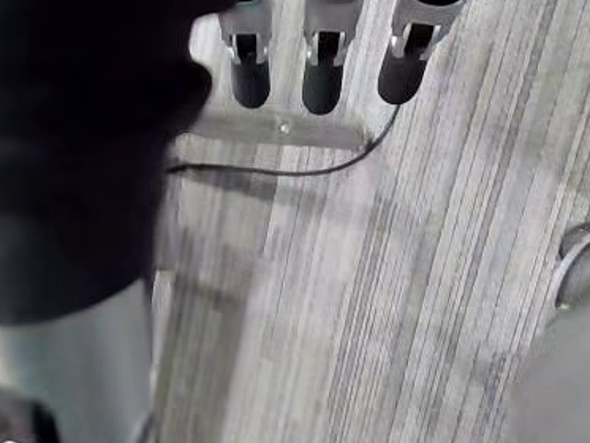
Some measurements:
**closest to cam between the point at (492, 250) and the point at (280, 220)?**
point at (492, 250)

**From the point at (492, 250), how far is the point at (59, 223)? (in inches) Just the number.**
22.7

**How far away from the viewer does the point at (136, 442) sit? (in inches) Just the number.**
3.0

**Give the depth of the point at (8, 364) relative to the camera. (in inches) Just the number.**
2.4

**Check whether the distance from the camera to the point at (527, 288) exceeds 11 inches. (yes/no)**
yes

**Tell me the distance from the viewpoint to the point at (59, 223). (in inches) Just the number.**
2.1

